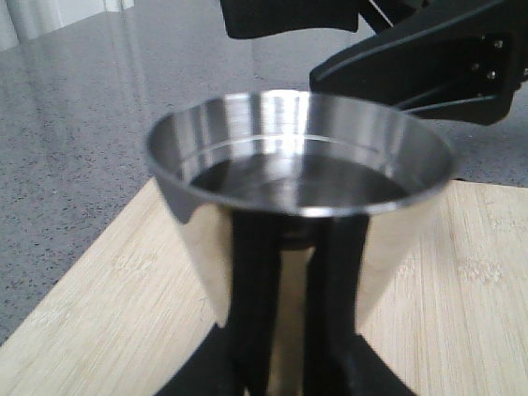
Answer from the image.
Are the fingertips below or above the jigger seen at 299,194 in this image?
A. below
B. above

A.

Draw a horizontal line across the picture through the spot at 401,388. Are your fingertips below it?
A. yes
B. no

B.

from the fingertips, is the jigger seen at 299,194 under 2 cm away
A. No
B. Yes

A.

